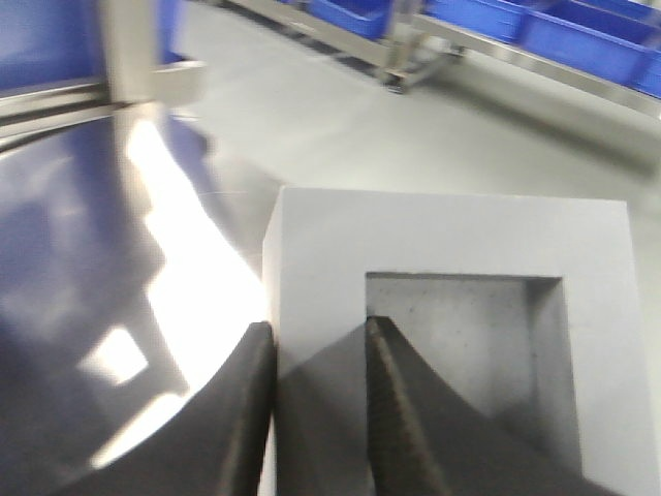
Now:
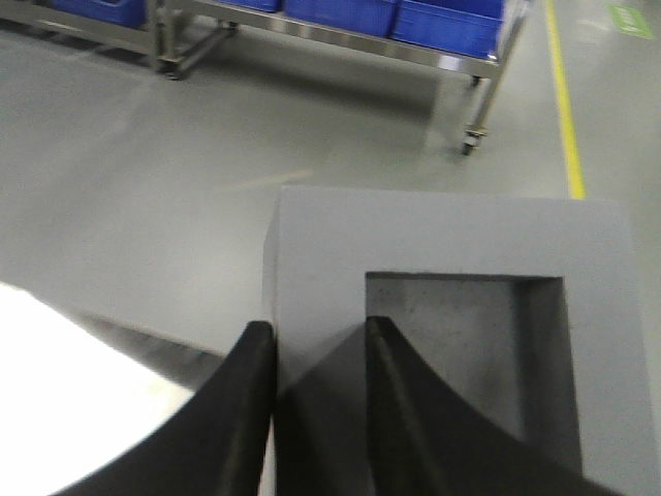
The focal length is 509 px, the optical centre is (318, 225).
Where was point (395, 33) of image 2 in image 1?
[638, 84]
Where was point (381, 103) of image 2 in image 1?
[598, 151]
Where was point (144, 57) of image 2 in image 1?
[374, 68]
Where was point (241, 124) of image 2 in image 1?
[448, 143]
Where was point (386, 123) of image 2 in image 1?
[600, 172]
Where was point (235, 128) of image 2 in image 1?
[442, 146]
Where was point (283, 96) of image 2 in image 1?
[494, 125]
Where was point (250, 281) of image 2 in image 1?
hidden
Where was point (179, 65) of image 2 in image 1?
[403, 81]
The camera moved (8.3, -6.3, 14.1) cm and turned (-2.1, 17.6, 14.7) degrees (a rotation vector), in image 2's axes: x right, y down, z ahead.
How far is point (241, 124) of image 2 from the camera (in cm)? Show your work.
Match in image 1: (448, 143)
Lens distortion: small
With the camera's turn undone = (448, 143) rotated by (2.1, -17.6, -14.7) degrees = (264, 116)
Parallax in x = 264 - 241 = 23 px
Pixels from centre = 264 - 318 = -54 px
Depth = (focal length * move right - pixels from centre * move ahead) / parallax = (509 * 8.3 - (-54) * 14.1) / 23 = (4224.7 - (-761.4)) / 23 = 4986.1 / 23 = 216.8 cm
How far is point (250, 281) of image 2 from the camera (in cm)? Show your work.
Match in image 1: hidden, so can't triangulate
Depth by eye: about 152.4 cm
